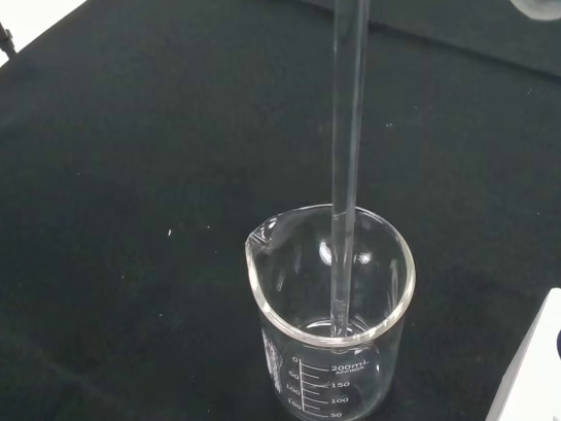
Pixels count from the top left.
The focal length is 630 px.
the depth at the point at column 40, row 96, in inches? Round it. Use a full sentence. The point at column 40, row 96 lies at roughly 19in from the camera.
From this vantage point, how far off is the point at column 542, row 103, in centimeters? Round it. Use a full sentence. From the lens, the point at column 542, row 103 is about 45cm away.
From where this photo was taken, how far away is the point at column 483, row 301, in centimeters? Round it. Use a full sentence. The estimated depth of the point at column 483, row 301 from the camera is 35cm.
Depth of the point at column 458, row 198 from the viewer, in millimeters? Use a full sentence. The point at column 458, row 198 has a depth from the camera of 401mm.
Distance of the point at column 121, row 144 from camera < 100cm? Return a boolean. True
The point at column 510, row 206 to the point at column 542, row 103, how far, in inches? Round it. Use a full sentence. A straight line from the point at column 510, row 206 to the point at column 542, row 103 would be 4in long.
